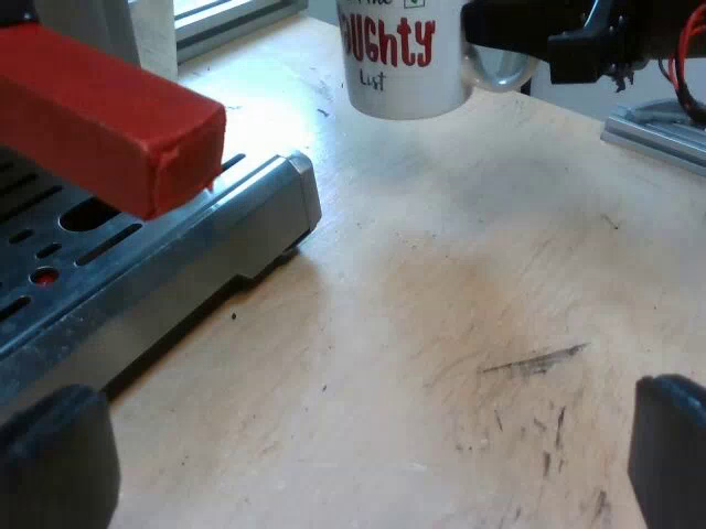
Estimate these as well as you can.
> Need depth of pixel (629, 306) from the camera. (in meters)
0.394 m.
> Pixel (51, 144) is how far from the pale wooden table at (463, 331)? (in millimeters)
275 mm.
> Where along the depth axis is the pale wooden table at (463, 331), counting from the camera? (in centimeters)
36.0 cm.
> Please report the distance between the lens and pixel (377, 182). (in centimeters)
46.2 cm.
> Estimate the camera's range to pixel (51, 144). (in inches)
4.4 in.
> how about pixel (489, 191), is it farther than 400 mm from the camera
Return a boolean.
True
